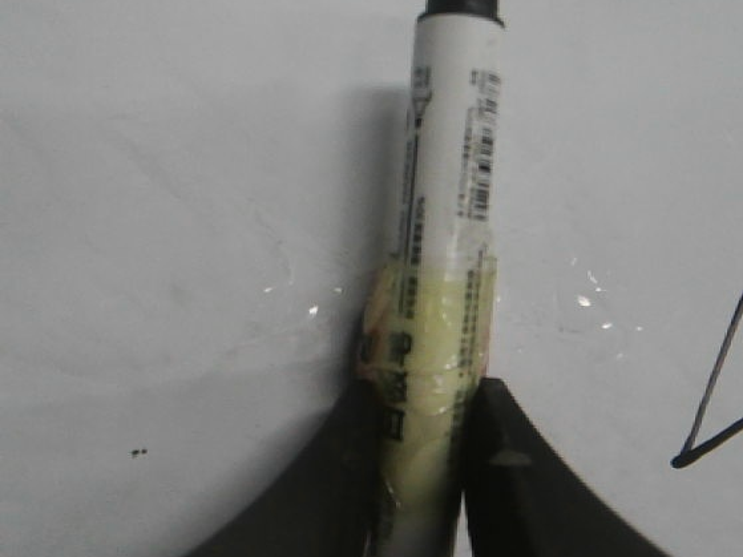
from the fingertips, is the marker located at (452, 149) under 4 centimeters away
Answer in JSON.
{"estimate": false}

